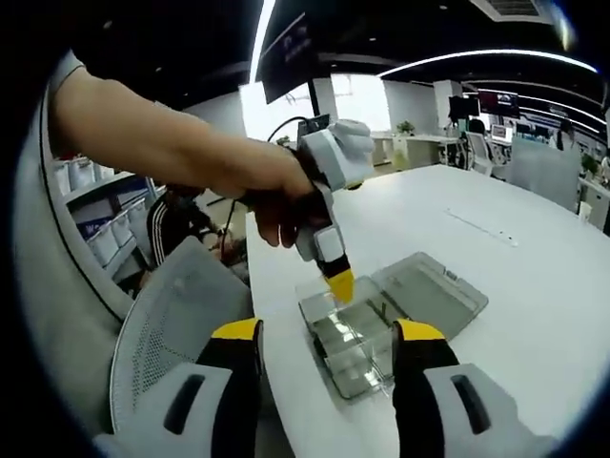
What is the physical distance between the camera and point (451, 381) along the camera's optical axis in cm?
4.4

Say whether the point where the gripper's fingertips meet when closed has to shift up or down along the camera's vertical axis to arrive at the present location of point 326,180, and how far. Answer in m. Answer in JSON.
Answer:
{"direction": "up", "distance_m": 0.103}

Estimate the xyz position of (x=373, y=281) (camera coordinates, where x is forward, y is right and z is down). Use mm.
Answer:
(296, 80, 74)

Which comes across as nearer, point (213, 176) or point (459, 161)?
point (213, 176)

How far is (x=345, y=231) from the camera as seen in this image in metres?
0.539

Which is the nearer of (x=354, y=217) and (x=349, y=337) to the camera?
(x=349, y=337)

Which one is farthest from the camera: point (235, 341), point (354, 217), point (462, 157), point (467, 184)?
point (462, 157)

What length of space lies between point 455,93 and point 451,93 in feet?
0.416

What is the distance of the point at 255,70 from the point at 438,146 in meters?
3.915

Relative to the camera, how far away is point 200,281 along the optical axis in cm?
28.4

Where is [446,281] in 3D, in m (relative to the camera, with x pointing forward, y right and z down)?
(0.275, 0.203, 0.078)

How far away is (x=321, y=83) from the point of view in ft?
12.161

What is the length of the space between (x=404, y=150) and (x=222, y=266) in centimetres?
404.7

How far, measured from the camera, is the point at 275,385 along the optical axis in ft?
0.670

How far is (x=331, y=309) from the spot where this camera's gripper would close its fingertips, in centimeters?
19.1

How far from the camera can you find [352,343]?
250 millimetres

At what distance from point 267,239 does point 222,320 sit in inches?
7.17

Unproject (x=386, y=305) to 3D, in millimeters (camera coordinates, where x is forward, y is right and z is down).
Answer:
(266, 94, 105)

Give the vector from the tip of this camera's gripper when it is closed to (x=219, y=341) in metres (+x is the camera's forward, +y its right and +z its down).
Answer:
(-0.049, -0.061, -0.003)

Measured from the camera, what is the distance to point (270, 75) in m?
0.842

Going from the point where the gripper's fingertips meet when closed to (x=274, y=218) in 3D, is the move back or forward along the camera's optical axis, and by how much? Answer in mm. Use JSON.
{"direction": "forward", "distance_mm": 82}

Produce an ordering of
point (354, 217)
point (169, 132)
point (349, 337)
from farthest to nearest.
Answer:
point (354, 217) → point (349, 337) → point (169, 132)

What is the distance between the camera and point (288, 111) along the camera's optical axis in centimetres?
358.9

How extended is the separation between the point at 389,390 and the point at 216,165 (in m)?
0.303

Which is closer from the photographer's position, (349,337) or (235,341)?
(235,341)

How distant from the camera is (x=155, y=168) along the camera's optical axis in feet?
0.443

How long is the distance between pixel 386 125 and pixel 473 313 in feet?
17.584
